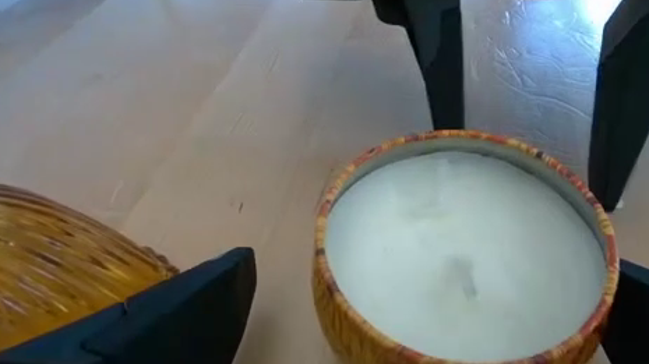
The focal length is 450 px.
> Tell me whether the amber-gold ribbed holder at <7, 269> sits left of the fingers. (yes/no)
yes
